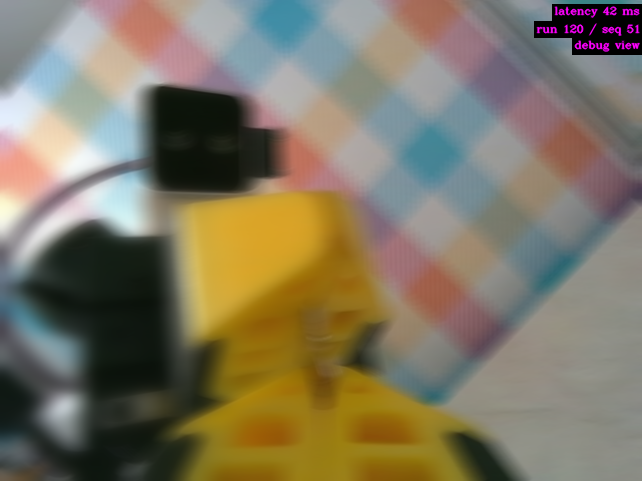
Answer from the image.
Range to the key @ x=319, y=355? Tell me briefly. I'd estimate 0.090 metres.
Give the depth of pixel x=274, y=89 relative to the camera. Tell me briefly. 0.687 metres or so.
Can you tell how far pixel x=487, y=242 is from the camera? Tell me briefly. Around 0.708 metres.
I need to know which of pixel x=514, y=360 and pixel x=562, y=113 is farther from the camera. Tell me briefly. Pixel x=562, y=113 lies farther out.
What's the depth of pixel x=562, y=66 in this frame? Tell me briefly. The depth is 0.658 metres.
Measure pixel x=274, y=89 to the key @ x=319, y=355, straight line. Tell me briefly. Approximately 0.669 metres.
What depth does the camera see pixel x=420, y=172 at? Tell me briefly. It's roughly 0.697 metres from the lens.
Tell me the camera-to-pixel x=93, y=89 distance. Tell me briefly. Its depth is about 0.688 metres.
